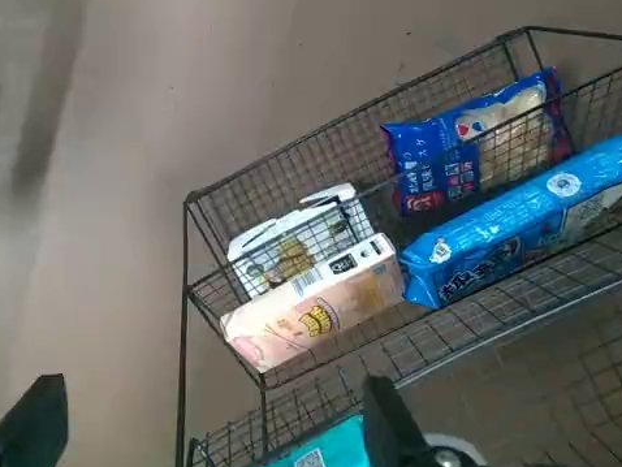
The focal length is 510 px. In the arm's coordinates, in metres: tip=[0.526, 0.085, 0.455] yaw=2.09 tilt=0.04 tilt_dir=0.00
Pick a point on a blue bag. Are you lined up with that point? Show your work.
Blue bag: pixel (601, 187)
Going straight down, the gripper lands at: (248, 193)
Offset right in the picture ≈ 0.273 m
Offset up in the picture ≈ 0.030 m
Picture right, in the arm's axes = (cos(yaw), sin(yaw)) = (cos(2.09), sin(2.09)) = (-0.496, 0.868)
Picture up, in the arm's axes = (-sin(yaw), cos(yaw)) = (-0.868, -0.496)
Move = offset right × picture right + offset up × picture up = 0.273 × (-0.496, 0.868) + 0.030 × (-0.868, -0.496) = (-0.161, 0.222) m
New position = tip + move = (0.526, 0.085) + (-0.161, 0.222) = (0.365, 0.307) m
Distance to move = √((-0.161)² + 0.222²) = 0.274 m
Lined up (within 0.02 m)? 0.274 ≥ 0.02, so no
